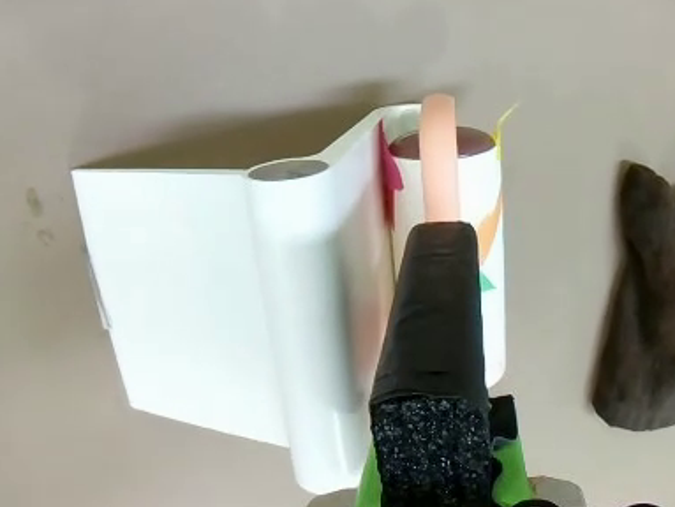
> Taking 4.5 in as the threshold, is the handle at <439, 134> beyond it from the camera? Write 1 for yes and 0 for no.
1
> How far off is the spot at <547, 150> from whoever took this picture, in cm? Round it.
Roughly 30 cm.
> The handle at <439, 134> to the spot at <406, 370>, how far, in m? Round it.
Roughly 0.10 m.
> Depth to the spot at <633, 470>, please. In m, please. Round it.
Roughly 0.42 m.
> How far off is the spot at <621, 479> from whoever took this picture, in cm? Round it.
Roughly 42 cm.
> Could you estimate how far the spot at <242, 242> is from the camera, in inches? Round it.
Roughly 8 in.
